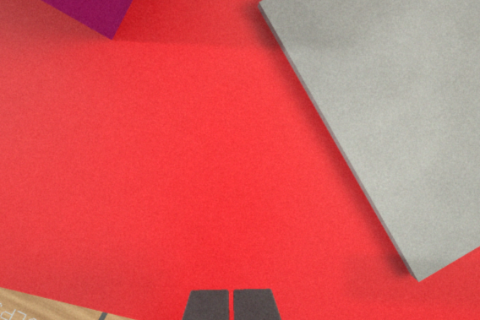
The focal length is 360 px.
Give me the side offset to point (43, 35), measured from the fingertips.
2.2 inches to the left.
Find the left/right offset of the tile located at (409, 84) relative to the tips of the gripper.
2.1 inches to the right.
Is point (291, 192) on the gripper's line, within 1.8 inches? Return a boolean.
True
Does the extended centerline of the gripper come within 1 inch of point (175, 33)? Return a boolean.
False
